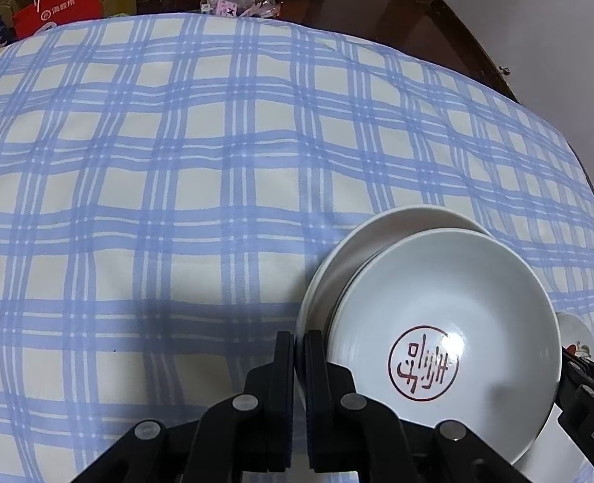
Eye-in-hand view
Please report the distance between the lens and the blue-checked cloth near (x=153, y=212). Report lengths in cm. ~17.5 centimetres
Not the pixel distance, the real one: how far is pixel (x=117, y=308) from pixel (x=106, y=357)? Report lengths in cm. ~2.8 centimetres
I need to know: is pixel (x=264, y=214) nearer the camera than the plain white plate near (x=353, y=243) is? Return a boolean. False
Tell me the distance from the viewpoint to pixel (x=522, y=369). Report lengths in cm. ~12.7 centimetres
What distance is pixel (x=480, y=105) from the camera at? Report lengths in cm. ~30.6 centimetres
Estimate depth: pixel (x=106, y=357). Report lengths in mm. ~140 millimetres
